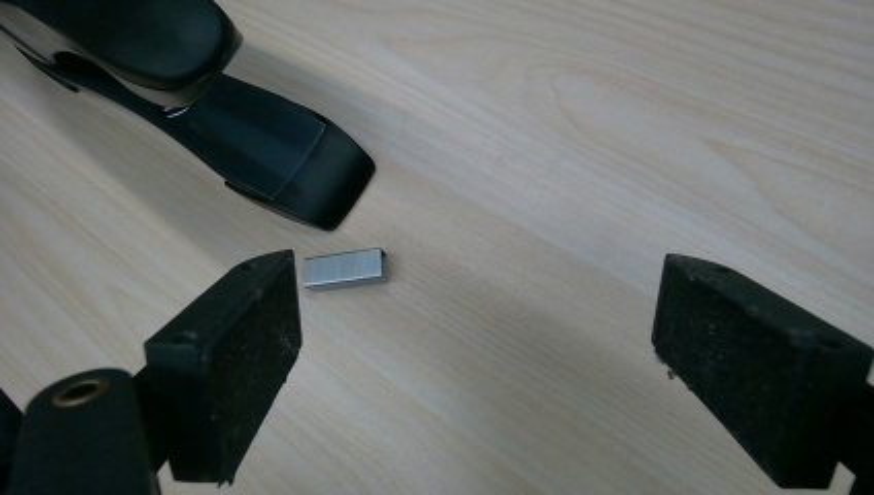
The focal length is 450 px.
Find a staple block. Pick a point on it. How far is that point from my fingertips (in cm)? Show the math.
Where the fingertips would meet: at (471, 273), depth ≈ 11.2 cm
Staple block: at (345, 269), depth ≈ 18.2 cm
Ahead = object depth − fingertip depth = 18.2 − 11.2 = 7.0 cm
Right of the fingertips ≈ -4.6 cm
Down from the fingertips ≈ 0.2 cm
Straight-line distance = √(ahead² + right² + down²) = √(7.0² + (-4.6)² + 0.2²) = 8.4 cm
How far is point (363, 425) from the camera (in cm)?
17.4
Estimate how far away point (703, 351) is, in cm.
8.5
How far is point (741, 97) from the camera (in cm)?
18.4
